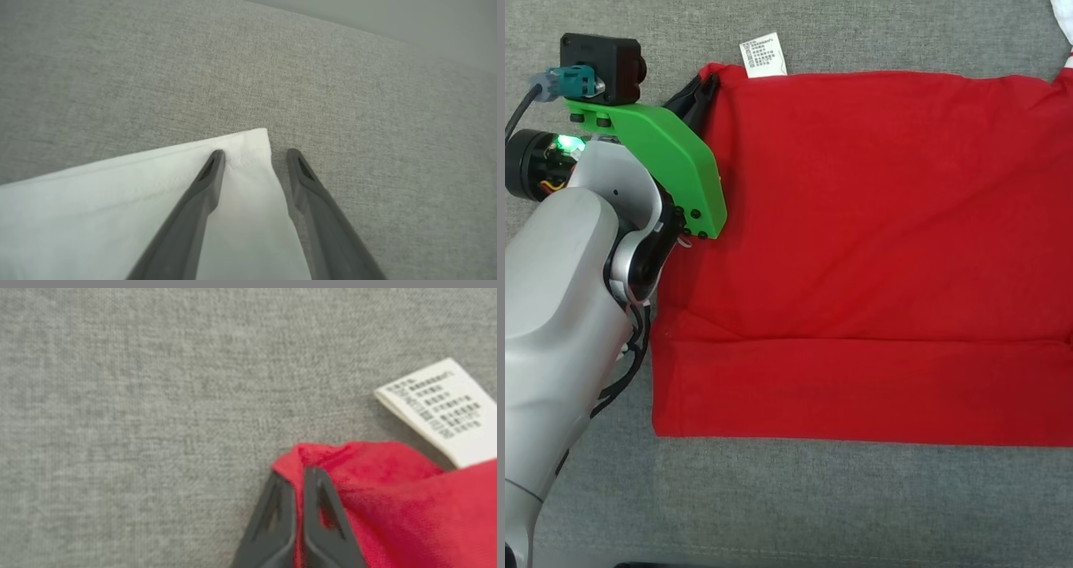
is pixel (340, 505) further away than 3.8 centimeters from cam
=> yes
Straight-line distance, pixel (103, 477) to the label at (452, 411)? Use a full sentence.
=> The straight-line distance between pixel (103, 477) and the label at (452, 411) is 8.4 centimeters.
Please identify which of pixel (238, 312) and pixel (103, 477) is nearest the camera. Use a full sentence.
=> Comparing pixel (238, 312) with pixel (103, 477), the nearer to the camera is pixel (103, 477).
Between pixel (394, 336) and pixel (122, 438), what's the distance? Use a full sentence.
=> The 3D distance between pixel (394, 336) and pixel (122, 438) comes to 7.6 centimeters.
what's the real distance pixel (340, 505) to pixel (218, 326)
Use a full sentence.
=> The real-world distance between pixel (340, 505) and pixel (218, 326) is approximately 5.5 centimeters.
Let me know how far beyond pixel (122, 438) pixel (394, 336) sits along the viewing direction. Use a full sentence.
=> Pixel (394, 336) is farther from the camera than pixel (122, 438) by 2.1 centimeters.
